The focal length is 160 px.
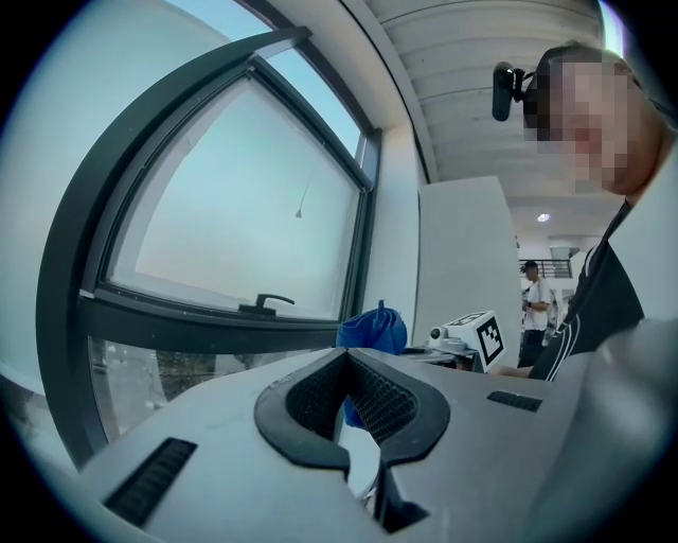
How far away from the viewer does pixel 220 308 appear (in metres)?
0.326

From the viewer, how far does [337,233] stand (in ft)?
2.269

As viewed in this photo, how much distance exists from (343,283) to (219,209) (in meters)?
0.517

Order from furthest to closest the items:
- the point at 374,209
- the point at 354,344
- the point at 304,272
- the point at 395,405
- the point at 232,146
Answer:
the point at 374,209, the point at 304,272, the point at 232,146, the point at 354,344, the point at 395,405

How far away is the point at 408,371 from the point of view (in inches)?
2.82

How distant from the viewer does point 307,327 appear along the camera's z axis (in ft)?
1.613

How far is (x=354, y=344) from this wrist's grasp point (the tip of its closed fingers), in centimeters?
5.5

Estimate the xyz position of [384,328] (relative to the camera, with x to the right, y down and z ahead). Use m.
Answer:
(0.044, 0.061, 0.162)

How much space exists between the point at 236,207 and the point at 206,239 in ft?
0.379

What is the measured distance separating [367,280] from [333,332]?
0.266 metres

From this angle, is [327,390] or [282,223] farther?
[282,223]

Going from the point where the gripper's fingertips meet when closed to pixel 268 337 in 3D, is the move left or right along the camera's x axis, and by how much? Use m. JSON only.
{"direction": "left", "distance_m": 0.206}

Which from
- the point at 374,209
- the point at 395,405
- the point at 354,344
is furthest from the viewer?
the point at 374,209

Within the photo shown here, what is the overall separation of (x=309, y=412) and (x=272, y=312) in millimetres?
403

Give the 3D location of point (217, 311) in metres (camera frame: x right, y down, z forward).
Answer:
(-0.277, 0.091, 0.299)

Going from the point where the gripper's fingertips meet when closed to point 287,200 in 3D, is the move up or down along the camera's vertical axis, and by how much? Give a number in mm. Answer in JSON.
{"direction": "up", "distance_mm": 281}

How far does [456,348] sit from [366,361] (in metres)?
0.168

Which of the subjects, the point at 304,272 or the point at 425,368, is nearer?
the point at 425,368

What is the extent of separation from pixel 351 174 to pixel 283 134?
1.139 feet

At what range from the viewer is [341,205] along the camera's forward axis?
0.711 metres

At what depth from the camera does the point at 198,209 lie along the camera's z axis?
0.287 meters

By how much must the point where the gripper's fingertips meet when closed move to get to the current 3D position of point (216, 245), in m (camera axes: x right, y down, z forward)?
(-0.311, -0.114, 0.218)

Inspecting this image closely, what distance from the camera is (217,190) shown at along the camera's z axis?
317mm

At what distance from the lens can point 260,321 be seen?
36.7 centimetres

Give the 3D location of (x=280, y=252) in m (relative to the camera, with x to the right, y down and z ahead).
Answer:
(-0.190, -0.054, 0.472)

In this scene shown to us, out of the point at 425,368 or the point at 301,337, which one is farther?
the point at 301,337

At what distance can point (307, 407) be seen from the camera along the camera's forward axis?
0.212 feet
